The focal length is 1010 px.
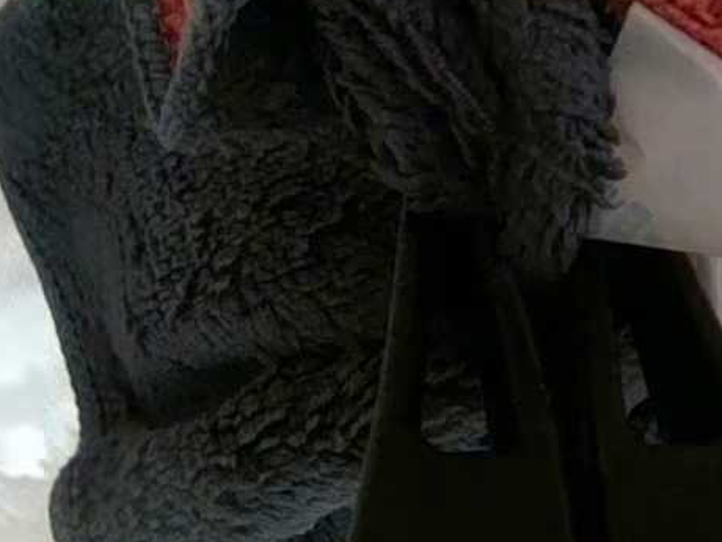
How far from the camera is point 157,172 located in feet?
0.50

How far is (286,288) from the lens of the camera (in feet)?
0.47

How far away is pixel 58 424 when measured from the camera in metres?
0.24

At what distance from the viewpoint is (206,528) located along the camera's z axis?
15.0 cm

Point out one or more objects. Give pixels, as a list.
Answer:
- towel [446, 121]

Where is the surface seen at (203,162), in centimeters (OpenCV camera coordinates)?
(-2.2, -1.6, 14.6)

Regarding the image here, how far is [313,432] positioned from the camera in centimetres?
13.5

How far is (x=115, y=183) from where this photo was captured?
16.0cm

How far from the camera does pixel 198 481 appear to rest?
14.8 cm

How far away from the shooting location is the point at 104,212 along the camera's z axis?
0.536 feet
